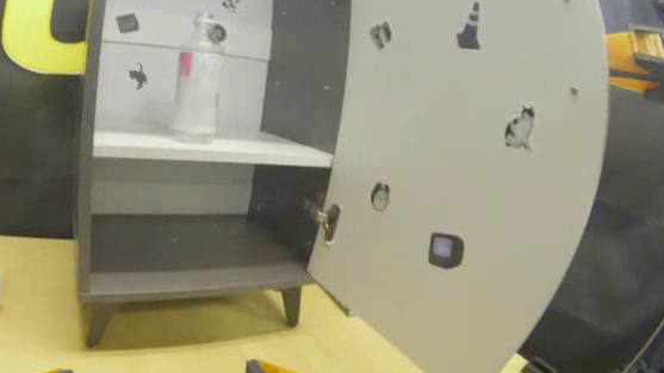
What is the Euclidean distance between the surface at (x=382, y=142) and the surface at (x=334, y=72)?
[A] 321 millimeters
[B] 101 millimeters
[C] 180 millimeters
[C]

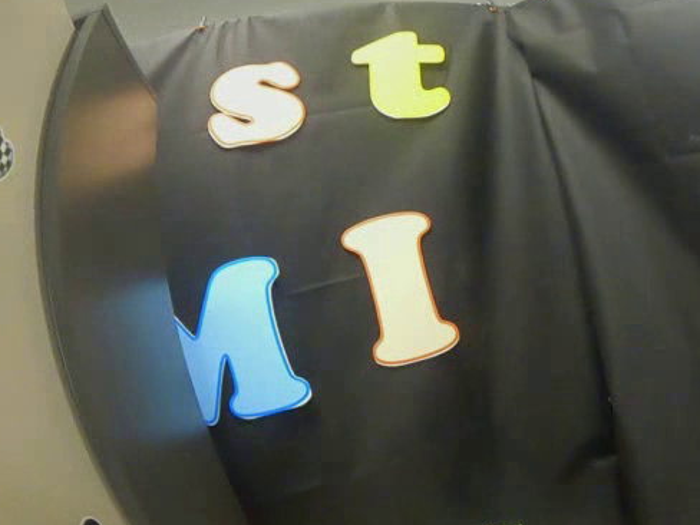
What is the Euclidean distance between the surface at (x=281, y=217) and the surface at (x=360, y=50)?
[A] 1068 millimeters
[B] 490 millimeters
[B]

